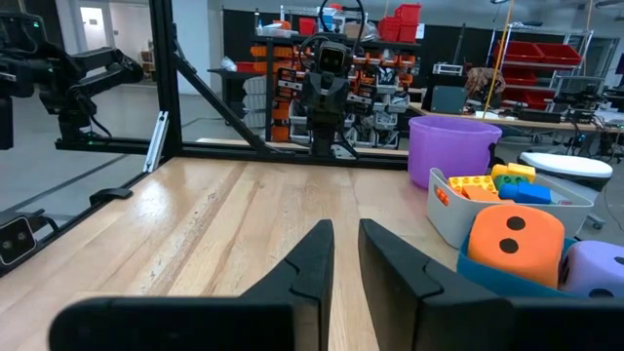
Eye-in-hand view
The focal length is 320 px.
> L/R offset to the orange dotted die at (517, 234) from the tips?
For the orange dotted die at (517, 234): 197 millimetres to the right.
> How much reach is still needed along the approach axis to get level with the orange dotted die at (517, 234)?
Roughly 184 millimetres.
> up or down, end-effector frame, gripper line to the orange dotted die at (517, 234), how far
112 millimetres down in the wrist view.
